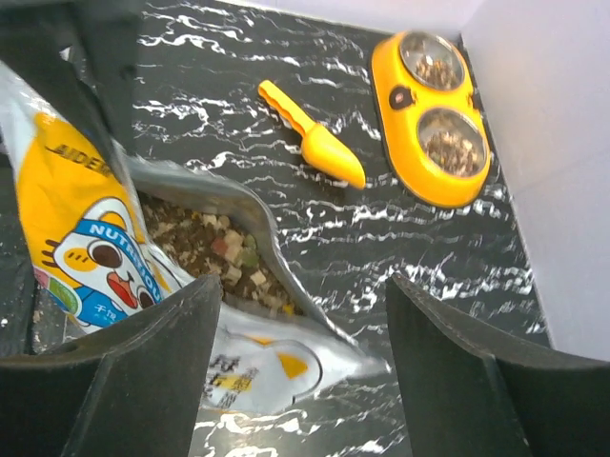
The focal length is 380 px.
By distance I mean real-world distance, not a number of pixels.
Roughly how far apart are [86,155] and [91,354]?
0.651ft

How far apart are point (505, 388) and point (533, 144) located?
71.7 centimetres

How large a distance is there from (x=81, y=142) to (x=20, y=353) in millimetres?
309

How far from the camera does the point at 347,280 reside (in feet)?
1.761

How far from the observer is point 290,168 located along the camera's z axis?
57.2 cm

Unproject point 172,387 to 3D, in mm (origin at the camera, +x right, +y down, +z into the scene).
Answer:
(-37, 43, 102)

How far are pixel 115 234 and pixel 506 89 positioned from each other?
736 millimetres

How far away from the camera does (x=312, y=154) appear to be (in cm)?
54.6

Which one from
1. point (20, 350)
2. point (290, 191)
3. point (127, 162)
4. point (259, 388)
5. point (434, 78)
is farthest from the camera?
point (434, 78)

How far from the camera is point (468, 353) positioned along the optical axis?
0.257 ft

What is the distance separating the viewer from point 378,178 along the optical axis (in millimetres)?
615

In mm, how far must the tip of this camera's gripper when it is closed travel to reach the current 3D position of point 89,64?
124

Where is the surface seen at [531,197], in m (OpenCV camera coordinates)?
(0.398, -0.061, 0.654)

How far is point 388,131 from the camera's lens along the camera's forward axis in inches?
25.31

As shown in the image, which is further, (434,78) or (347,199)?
(434,78)

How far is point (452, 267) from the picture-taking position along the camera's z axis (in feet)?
1.965

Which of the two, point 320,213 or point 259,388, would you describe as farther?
point 320,213

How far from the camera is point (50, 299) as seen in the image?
16.92 inches

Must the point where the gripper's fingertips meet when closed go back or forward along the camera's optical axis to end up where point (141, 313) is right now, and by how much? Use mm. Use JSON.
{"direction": "back", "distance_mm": 51}

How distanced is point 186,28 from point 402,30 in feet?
1.498

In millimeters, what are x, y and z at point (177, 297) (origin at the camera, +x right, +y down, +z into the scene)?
(-39, 20, 113)

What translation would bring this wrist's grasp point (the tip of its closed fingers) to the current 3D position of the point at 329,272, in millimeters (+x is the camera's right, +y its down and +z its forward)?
(35, 38, 384)

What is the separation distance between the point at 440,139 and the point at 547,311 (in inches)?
13.51

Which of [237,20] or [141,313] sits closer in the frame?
[141,313]

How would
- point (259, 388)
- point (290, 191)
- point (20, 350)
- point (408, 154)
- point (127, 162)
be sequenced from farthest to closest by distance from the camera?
point (408, 154)
point (290, 191)
point (20, 350)
point (259, 388)
point (127, 162)

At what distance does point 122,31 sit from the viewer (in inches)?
5.54

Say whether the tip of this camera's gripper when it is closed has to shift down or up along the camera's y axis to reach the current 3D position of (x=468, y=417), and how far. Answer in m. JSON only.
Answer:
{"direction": "down", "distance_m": 0.020}
